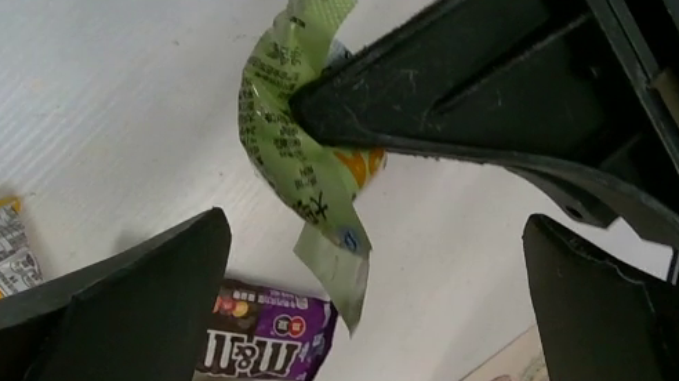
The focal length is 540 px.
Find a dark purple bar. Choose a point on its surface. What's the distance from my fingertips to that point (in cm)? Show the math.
Where the fingertips would meet: at (373, 224), depth ≈ 14.9 cm
Dark purple bar: at (267, 330), depth ≈ 30.4 cm
Ahead = object depth - fingertip depth = 30.4 - 14.9 = 15.5 cm
Right of the fingertips ≈ -6.7 cm
Down from the fingertips ≈ 7.7 cm
Straight-line distance = √(ahead² + right² + down²) = √(15.5² + (-6.7)² + 7.7²) = 18.6 cm
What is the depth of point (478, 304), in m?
0.435
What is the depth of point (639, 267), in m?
0.581
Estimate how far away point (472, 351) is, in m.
0.440
